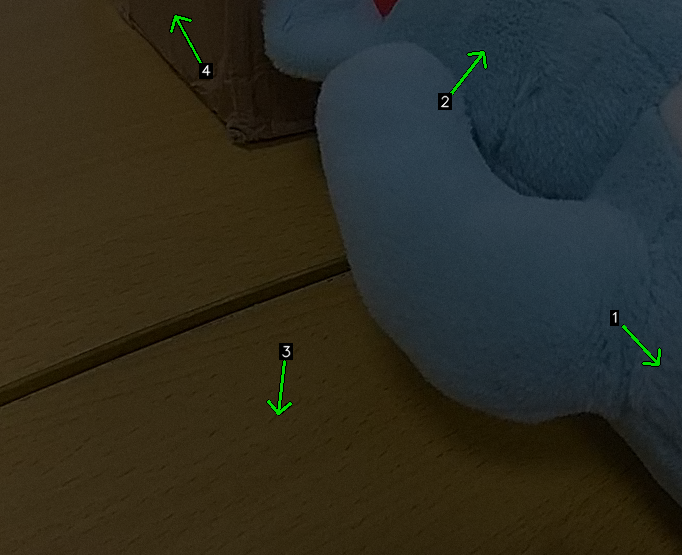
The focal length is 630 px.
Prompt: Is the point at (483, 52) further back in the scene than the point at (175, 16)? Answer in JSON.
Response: {"value": false}

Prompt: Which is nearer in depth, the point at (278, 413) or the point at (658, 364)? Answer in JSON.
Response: {"value": "point at (658, 364)"}

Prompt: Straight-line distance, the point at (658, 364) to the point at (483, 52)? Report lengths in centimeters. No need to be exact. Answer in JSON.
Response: {"value_cm": 7}

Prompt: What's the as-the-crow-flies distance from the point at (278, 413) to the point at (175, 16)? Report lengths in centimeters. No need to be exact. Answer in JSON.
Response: {"value_cm": 15}

